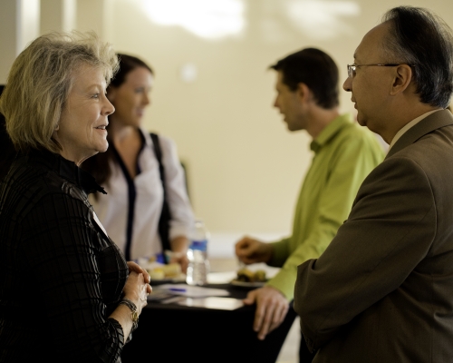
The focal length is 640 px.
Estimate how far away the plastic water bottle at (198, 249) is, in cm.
306.8
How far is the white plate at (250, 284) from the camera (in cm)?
277.5
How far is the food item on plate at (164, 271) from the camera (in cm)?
292.4
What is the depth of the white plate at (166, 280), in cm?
288.1
